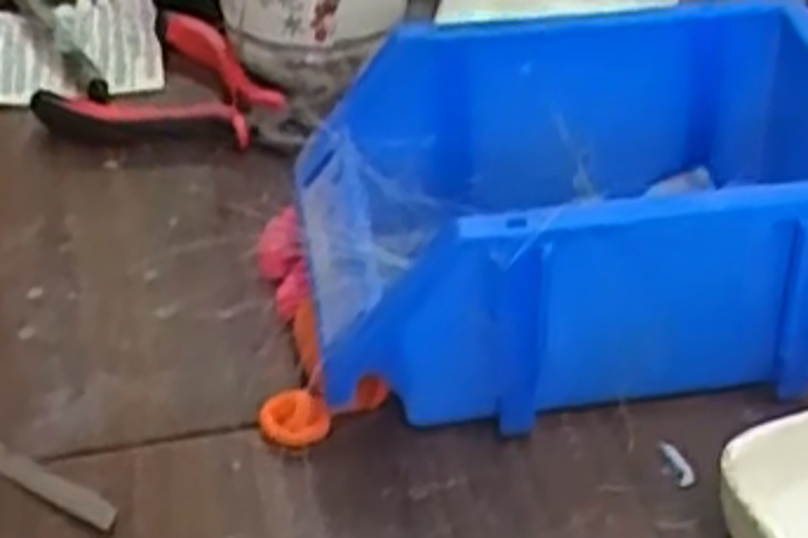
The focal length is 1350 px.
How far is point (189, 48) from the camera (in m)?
0.528
